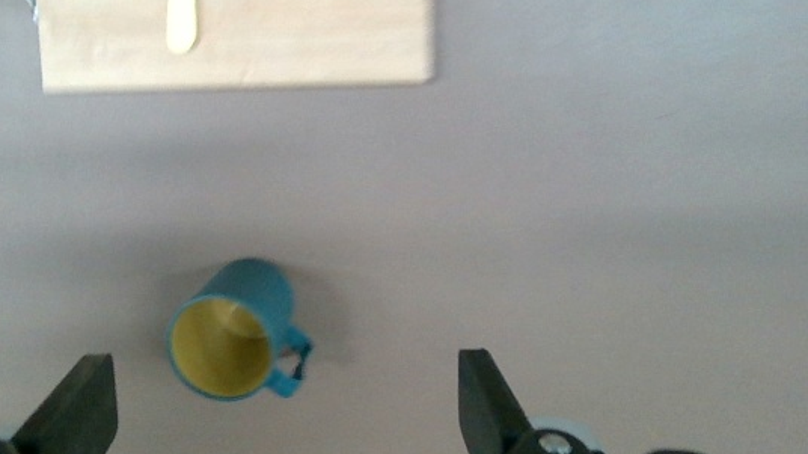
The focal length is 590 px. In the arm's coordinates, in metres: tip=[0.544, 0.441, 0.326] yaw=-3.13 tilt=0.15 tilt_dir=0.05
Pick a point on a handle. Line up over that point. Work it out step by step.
Handle: pixel (183, 17)
Going straight down, the gripper lands at: (373, 171)
Gap right in the picture ≈ -0.150 m
Gap up in the picture ≈ 0.128 m
Picture right, in the arm's axes = (cos(yaw), sin(yaw)) = (cos(-3.13), sin(-3.13)) = (-1.000, -0.012)
Picture up, in the arm's axes = (-sin(yaw), cos(yaw)) = (0.012, -1.000)
Move = gap right · picture right + gap up · picture up = -0.150 · (-1.000, -0.012) + 0.128 · (0.012, -1.000) = (0.152, -0.126) m
Goal = tip + move = (0.544, 0.441) + (0.152, -0.126) = (0.696, 0.315) m
Distance to move = √(0.152² + (-0.126)²) = 0.197 m
Lined up to begin with (within 0.02 m)? 0.197 ≥ 0.02, so no
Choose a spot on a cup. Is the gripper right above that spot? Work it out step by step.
Cup: pixel (226, 337)
Going straight down, the gripper lands at: (373, 171)
Gap right in the picture ≈ -0.119 m
Gap up in the picture ≈ -0.134 m
Picture right, in the arm's axes = (cos(yaw), sin(yaw)) = (cos(-3.13), sin(-3.13)) = (-1.000, -0.012)
Picture up, in the arm's axes = (-sin(yaw), cos(yaw)) = (0.012, -1.000)
Move = gap right · picture right + gap up · picture up = -0.119 · (-1.000, -0.012) + (-0.134) · (0.012, -1.000) = (0.117, 0.135) m
Goal = tip + move = (0.544, 0.441) + (0.117, 0.135) = (0.661, 0.576) m
Distance to move = √(0.117² + 0.135²) = 0.179 m
Lined up (within 0.02 m)? 0.179 ≥ 0.02, so no
